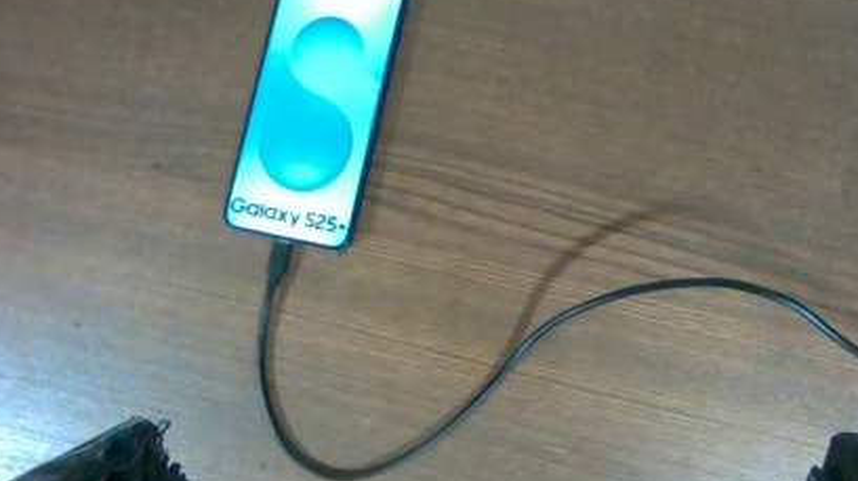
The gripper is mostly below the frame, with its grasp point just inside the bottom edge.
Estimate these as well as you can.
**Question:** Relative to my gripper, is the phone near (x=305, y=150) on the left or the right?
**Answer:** left

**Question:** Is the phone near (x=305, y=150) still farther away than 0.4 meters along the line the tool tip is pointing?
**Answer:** no

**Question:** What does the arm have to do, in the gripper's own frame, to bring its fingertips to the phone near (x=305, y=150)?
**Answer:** 0.110 meters left / 0.057 meters down / 0.292 meters forward

